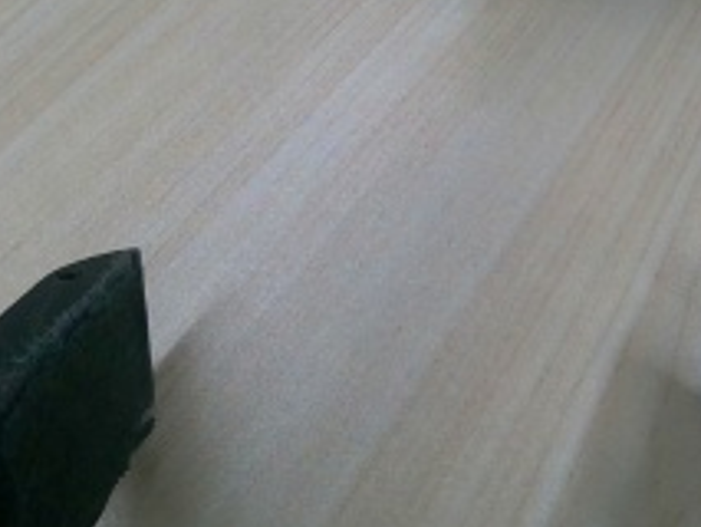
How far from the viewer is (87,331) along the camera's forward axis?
7.5 cm

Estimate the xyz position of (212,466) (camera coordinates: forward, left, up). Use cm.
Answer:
(10.1, 1.9, -2.8)

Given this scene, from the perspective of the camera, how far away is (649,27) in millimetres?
135

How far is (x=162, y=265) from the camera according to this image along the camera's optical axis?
4.52 inches

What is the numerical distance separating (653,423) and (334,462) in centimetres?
4.6

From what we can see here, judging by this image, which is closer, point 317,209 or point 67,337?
point 67,337

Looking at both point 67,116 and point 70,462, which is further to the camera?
point 67,116

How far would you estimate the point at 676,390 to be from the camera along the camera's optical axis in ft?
0.341

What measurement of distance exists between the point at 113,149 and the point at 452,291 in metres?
0.063

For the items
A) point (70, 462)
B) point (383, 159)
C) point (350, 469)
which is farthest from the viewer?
point (383, 159)

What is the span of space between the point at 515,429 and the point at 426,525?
0.018 m

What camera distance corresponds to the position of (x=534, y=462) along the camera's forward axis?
0.328ft

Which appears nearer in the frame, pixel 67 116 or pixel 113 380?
pixel 113 380

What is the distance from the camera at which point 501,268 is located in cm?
11.3

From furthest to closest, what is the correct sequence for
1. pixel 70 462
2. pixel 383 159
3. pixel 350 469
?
pixel 383 159 > pixel 350 469 > pixel 70 462

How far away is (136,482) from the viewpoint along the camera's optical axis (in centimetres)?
10.0

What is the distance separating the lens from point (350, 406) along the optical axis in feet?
0.342

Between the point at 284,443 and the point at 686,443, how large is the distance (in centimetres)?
5.7

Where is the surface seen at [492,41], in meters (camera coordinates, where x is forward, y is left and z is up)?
(0.134, -0.027, 0.042)

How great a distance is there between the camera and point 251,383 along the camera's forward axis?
0.348 feet

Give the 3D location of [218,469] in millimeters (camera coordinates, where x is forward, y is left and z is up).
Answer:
(101, 18, -29)

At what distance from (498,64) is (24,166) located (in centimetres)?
8.6

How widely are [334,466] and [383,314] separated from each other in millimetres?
24
